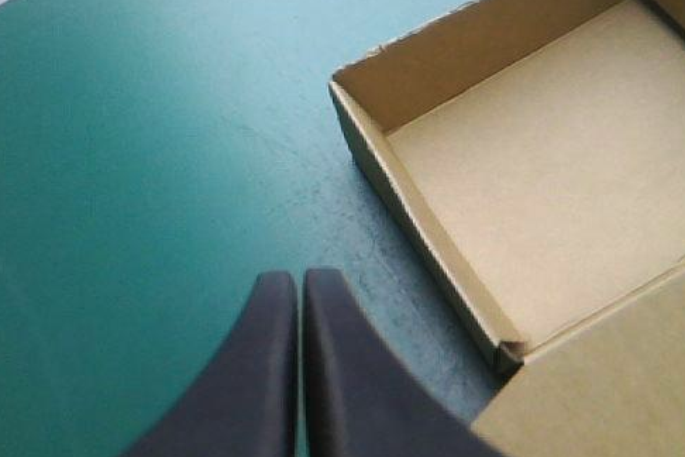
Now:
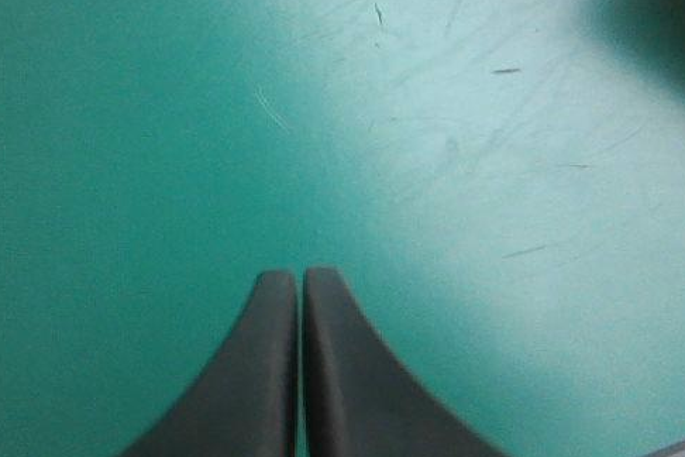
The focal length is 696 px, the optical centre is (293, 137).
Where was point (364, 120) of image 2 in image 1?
out of view
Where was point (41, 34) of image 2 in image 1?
out of view
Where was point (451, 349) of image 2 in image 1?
out of view
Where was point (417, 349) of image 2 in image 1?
out of view
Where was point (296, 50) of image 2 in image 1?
out of view
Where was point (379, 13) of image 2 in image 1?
out of view
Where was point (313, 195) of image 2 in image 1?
out of view
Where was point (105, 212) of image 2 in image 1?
out of view
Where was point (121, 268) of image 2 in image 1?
out of view
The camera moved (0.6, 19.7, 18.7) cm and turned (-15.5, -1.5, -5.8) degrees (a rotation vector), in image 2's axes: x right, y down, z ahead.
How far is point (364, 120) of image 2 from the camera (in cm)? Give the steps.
Match in image 1: out of view, so can't triangulate
Depth by eye ≈ 25.1 cm
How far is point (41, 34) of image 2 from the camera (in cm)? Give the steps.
Match in image 1: out of view, so can't triangulate
Depth by eye ≈ 27.9 cm
